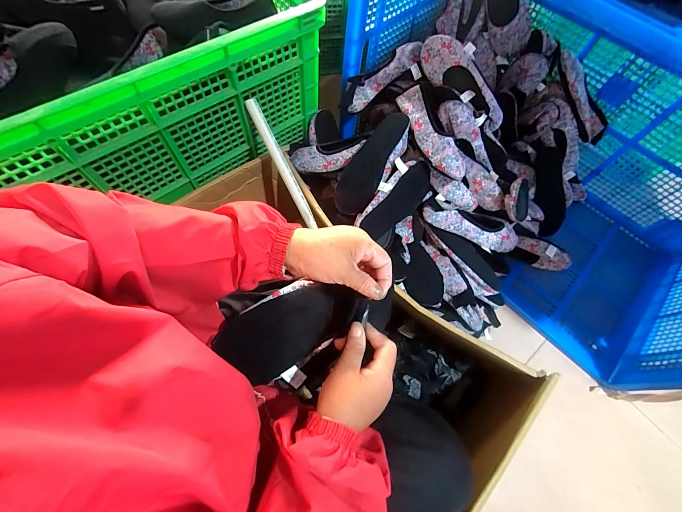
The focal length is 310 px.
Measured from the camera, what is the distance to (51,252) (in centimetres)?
25.4

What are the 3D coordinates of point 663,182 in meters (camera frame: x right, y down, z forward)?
(0.942, -0.216, 0.918)

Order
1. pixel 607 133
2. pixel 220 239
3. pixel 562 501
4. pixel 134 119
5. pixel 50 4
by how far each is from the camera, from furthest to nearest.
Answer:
pixel 607 133 → pixel 562 501 → pixel 50 4 → pixel 134 119 → pixel 220 239

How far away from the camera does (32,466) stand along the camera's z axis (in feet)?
0.583

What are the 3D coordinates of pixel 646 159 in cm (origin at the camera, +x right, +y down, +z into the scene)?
(88.4, -27.9, 90.9)

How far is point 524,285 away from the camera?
0.918m

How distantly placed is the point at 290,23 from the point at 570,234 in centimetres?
99.5

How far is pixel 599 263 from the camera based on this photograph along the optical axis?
0.979 m

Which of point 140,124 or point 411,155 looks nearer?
point 140,124

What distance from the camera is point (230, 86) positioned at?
0.585 m

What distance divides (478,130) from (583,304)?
0.614 metres

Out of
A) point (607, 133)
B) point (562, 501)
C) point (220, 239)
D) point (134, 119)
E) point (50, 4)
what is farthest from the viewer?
point (607, 133)

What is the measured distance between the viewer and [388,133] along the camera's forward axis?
70.5 cm

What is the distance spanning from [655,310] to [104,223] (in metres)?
1.299

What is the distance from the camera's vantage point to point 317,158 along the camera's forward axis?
2.435ft

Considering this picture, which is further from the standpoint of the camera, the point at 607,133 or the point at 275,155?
the point at 607,133

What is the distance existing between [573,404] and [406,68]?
0.987m

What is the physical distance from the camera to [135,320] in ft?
0.925

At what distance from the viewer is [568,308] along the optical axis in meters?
0.915

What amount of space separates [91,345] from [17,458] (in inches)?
3.27

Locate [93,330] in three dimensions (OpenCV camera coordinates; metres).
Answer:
(-0.193, 0.058, 0.245)

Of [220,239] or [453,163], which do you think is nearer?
[220,239]

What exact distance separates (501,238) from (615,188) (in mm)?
580
